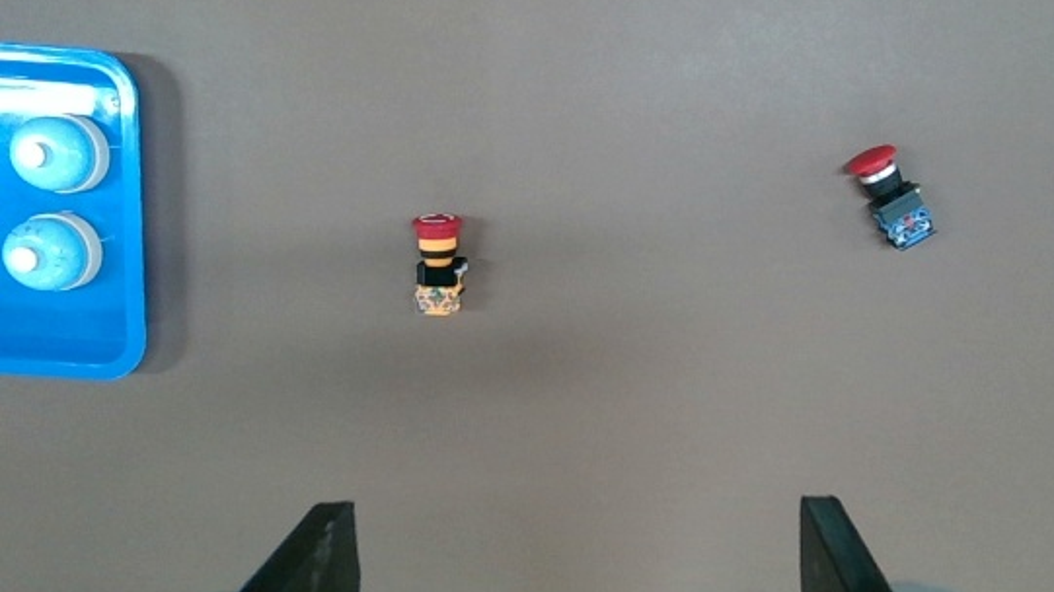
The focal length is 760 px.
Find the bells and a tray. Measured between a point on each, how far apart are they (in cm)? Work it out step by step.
Bells: at (57, 150), depth ≈ 57.0 cm
Tray: at (117, 333), depth ≈ 62.8 cm
Offset across the image ≈ 14.7 cm
Depth offset = 62.8 - 57.0 = 5.8 cm
Distance = √(offset across the image² + depth offset²) = √(14.7² + 5.8²) = 15.8 cm
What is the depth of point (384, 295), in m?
0.627
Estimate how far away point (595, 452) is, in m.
0.645
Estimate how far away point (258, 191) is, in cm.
61.6
